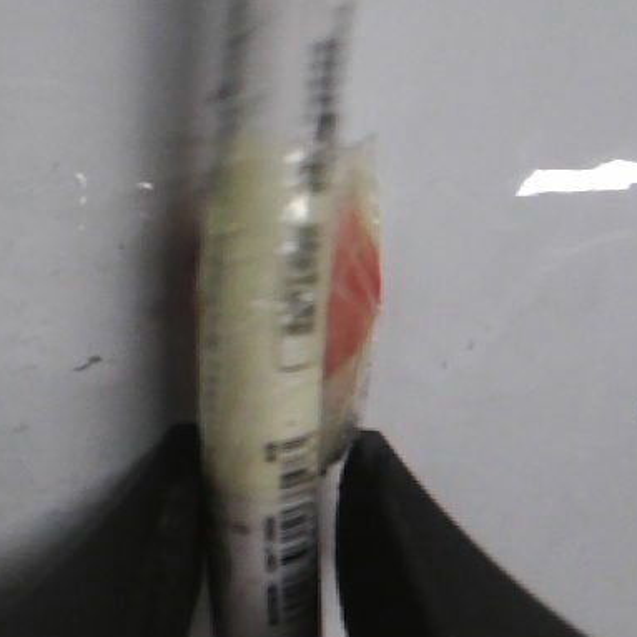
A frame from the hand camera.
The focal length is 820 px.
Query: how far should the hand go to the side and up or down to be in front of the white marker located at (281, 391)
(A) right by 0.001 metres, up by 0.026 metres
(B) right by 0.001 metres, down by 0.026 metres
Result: A
